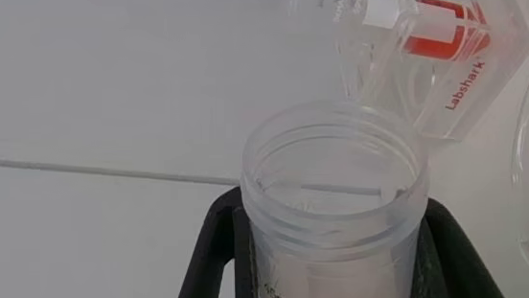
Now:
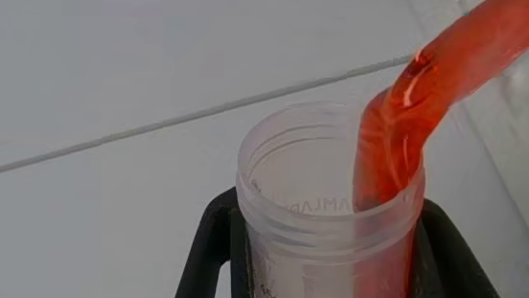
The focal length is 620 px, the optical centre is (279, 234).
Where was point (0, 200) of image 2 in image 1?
out of view
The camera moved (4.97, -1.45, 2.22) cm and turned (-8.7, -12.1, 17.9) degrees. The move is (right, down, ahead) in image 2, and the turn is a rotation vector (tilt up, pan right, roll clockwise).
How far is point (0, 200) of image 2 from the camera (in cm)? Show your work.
Match in image 1: out of view, so can't triangulate
Estimated depth: about 39.1 cm
